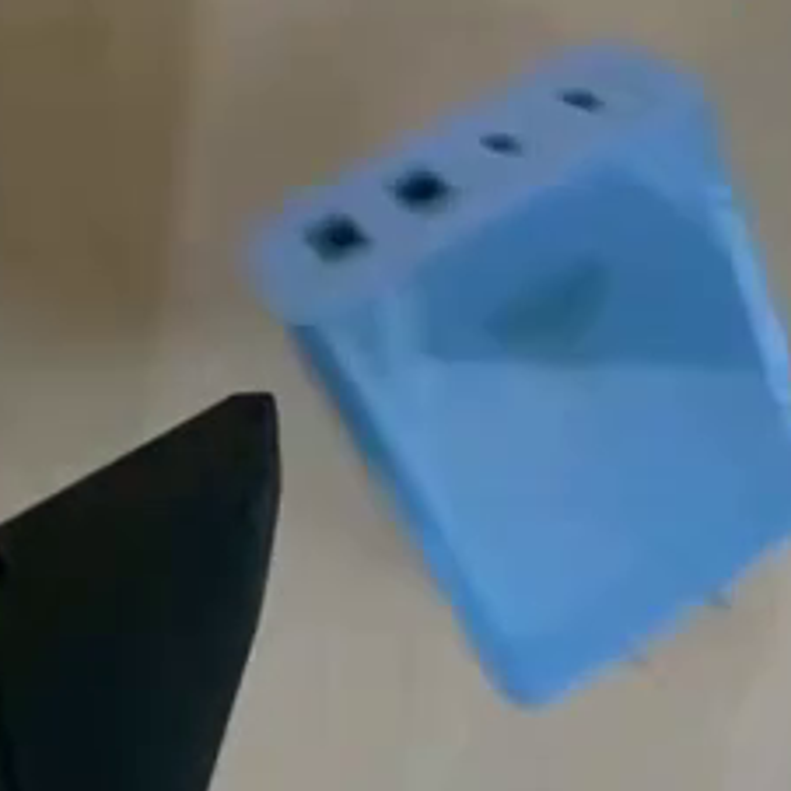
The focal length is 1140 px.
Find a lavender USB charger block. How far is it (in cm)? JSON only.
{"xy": [554, 369], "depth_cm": 11.0}
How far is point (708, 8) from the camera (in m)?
0.14
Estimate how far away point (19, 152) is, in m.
0.11
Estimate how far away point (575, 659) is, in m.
0.12
